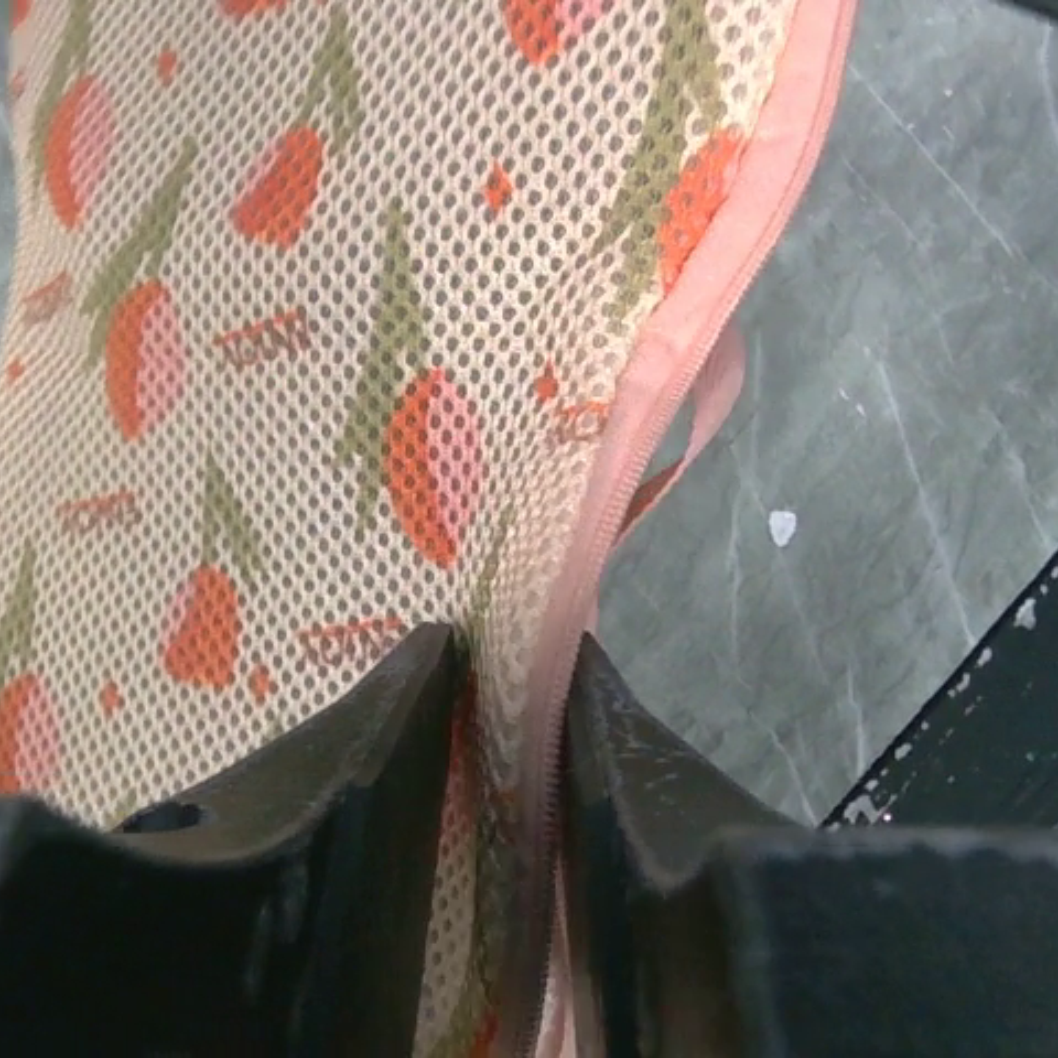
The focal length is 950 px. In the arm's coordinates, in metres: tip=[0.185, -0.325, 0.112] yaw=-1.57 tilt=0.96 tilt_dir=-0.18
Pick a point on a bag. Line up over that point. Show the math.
Bag: pixel (406, 214)
Spot straight below the gripper: (505, 646)
Error right in the picture: about -0.017 m
Error up in the picture: about 0.065 m
Picture right, in the arm's axes = (cos(yaw), sin(yaw)) = (cos(-1.57), sin(-1.57)) = (0.001, -1.000)
Picture up, in the arm's axes = (-sin(yaw), cos(yaw)) = (1.000, 0.001)
Move = error right * picture right + error up * picture up = -0.017 * (0.001, -1.000) + 0.065 * (1.000, 0.001) = (0.065, 0.017) m
New position = tip + move = (0.185, -0.325) + (0.065, 0.017) = (0.250, -0.308) m
Length of the move = sqrt(0.065^2 + 0.017^2) = 0.067 m
Already lined up (within 0.02 m)? 0.067 >= 0.02, so no
